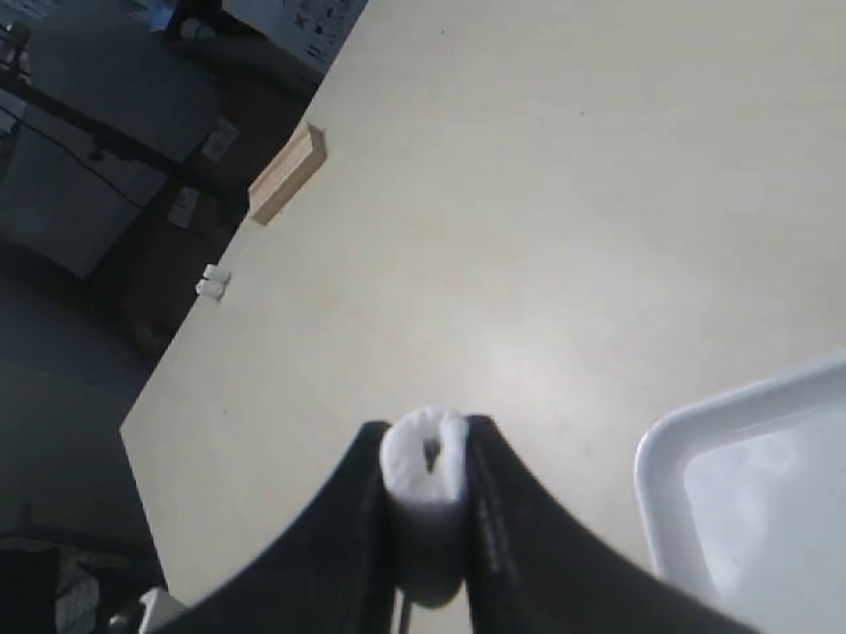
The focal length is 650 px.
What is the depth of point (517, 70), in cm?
50.3
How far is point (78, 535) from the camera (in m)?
1.234
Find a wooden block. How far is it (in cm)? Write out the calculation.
Location: (288, 173)
Endpoints: (251, 219), (320, 131)
Span in pixels = √((320 − 251)² + (219 − 131)²) = 112 px
True span ≈ 12.5 cm
Distance from the camera = focal length × true span ÷ span in pixels = 650 × 12.5 ÷ 112 = 72.5 cm
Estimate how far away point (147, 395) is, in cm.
78.8
